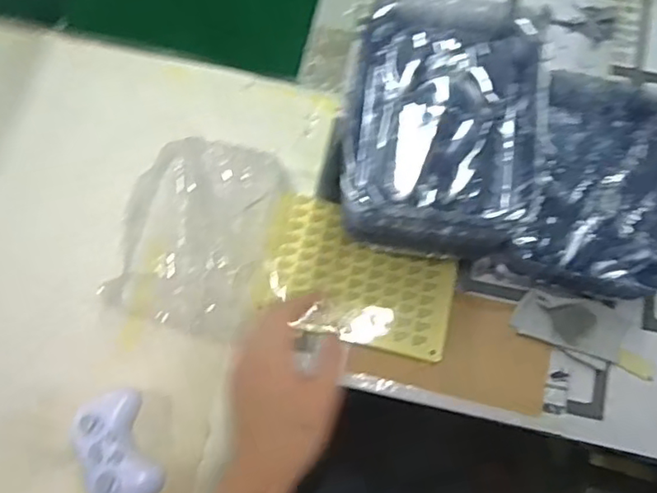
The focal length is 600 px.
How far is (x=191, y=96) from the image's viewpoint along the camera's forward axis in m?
0.712

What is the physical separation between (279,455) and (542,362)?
37.3 cm

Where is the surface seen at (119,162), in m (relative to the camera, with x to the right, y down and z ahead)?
(-0.237, -0.095, 0.682)

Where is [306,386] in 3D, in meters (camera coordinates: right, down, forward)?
(-0.014, 0.090, 0.387)

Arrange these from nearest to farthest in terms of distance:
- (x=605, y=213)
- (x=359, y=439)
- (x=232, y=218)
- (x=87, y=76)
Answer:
(x=605, y=213)
(x=232, y=218)
(x=87, y=76)
(x=359, y=439)

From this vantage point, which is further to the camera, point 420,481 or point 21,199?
point 420,481

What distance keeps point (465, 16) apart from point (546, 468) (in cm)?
104.6

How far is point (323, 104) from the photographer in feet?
2.316

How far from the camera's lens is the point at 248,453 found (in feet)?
1.255

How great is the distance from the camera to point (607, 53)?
71.9cm

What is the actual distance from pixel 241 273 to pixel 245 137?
17.0 cm

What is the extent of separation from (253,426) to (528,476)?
1079mm

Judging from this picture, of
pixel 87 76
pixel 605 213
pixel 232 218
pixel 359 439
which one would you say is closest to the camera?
pixel 605 213

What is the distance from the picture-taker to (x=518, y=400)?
0.638 metres

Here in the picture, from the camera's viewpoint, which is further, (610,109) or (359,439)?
(359,439)

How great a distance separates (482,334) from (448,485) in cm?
38.1

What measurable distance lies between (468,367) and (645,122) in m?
0.315

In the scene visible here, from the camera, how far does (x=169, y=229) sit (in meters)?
0.660

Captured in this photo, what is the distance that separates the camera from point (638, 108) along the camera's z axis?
624mm

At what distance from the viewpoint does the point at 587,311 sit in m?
0.645

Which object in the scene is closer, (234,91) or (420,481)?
(234,91)

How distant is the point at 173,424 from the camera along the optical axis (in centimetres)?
62.9

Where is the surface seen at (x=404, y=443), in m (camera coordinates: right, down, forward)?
(0.114, 0.296, 0.902)
